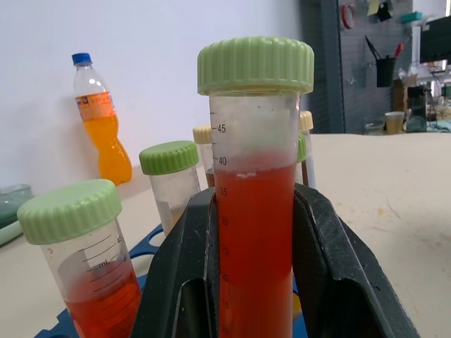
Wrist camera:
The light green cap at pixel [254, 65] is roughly 0.014m across.
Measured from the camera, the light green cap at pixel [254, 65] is 0.065m away.
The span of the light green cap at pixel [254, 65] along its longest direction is 0.031m.
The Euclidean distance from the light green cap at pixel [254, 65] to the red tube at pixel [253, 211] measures 0.038m.
